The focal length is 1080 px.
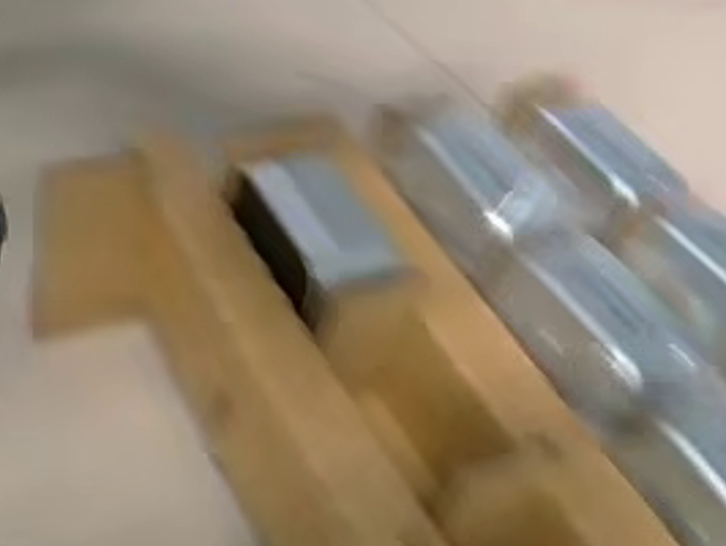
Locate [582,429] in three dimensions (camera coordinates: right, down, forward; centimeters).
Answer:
(4.4, 3.1, 23.0)

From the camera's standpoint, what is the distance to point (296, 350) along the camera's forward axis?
0.737 feet

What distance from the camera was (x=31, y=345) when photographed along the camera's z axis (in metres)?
0.250

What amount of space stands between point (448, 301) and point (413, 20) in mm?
182

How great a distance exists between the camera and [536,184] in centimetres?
27.4

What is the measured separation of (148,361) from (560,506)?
100 mm

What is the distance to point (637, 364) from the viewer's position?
0.765ft

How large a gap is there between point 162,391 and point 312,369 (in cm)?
4.8

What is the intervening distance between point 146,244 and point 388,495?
0.083 meters

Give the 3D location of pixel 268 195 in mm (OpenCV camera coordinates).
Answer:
(-21, -18, 241)

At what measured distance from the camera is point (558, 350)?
23.9 cm

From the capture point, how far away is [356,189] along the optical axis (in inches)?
10.22

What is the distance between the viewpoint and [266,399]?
0.715 feet

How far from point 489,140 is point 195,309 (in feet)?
0.298

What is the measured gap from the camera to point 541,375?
0.237m

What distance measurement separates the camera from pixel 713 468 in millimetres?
220

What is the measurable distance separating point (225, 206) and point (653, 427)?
0.103 meters

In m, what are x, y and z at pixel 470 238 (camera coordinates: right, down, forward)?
(0.025, -0.009, 0.260)
